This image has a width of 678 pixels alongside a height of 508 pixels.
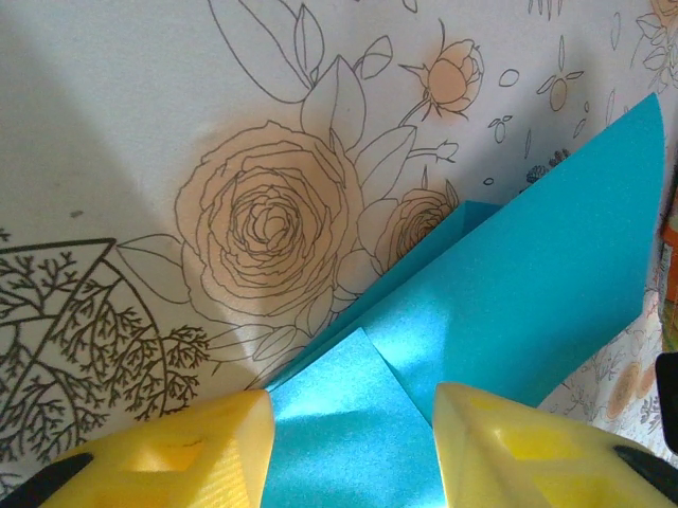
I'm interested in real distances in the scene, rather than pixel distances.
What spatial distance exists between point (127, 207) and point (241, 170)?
2.0cm

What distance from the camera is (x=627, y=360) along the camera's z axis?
9.27 inches

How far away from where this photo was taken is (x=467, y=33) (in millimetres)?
97

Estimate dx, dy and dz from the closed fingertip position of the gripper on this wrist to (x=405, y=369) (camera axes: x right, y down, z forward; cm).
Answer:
(1.5, -0.3, 1.7)

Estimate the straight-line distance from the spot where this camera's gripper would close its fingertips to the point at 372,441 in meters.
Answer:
0.025

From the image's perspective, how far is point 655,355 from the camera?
0.865 ft

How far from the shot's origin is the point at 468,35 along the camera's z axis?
97 mm

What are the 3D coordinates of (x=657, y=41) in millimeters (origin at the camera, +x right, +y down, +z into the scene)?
(115, -78, 149)

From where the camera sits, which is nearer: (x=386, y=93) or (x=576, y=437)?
(x=576, y=437)

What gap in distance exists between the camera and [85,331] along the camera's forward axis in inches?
2.67

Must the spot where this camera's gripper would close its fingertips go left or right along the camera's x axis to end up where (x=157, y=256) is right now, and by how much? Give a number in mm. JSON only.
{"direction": "left", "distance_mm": 34}

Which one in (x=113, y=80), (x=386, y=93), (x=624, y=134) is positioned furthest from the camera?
(x=624, y=134)

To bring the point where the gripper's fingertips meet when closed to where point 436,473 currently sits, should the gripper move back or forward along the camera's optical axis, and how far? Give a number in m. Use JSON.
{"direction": "forward", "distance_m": 0.036}

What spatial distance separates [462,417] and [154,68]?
78mm

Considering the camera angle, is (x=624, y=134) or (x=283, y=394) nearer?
(x=283, y=394)

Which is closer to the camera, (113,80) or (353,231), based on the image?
(113,80)

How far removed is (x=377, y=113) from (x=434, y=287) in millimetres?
46

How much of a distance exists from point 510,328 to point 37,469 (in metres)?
0.121

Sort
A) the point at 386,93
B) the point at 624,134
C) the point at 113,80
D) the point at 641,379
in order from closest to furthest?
1. the point at 113,80
2. the point at 386,93
3. the point at 624,134
4. the point at 641,379

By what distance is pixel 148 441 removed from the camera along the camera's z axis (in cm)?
7.0

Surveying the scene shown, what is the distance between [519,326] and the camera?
0.430 ft

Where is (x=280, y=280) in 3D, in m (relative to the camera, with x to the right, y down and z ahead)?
(-0.013, 0.006, 0.087)

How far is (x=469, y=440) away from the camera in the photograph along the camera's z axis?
6.7 cm

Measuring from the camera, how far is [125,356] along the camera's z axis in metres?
0.073

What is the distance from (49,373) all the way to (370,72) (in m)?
0.080

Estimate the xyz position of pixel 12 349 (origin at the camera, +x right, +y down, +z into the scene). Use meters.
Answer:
(-0.051, 0.015, 0.063)
